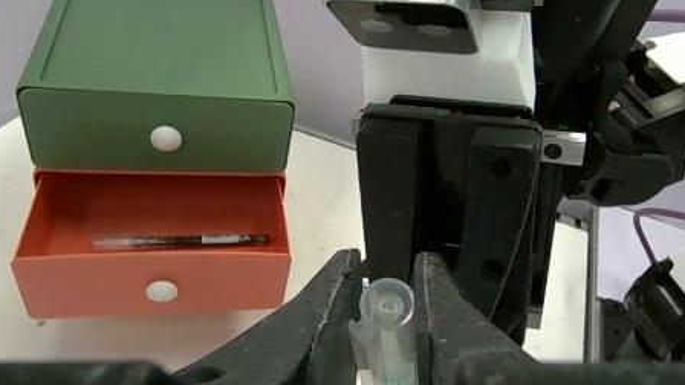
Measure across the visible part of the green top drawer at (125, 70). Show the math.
Physical size ≈ 18.3 cm
Opposite edges: (27, 68), (288, 74)
Apparent size = √((288 - 27)² + (74 - 68)²) = 261 px
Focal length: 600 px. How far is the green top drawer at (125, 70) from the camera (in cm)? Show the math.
Distance = focal length × physical size / apparent size = 600 × 18.3 / 261 = 42.1 cm
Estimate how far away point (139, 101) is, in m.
0.424
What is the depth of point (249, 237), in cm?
52.4
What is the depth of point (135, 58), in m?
0.453
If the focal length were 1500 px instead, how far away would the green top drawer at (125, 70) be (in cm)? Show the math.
Distance = focal length × physical size / apparent size = 1500 × 18.3 / 261 = 105.2 cm
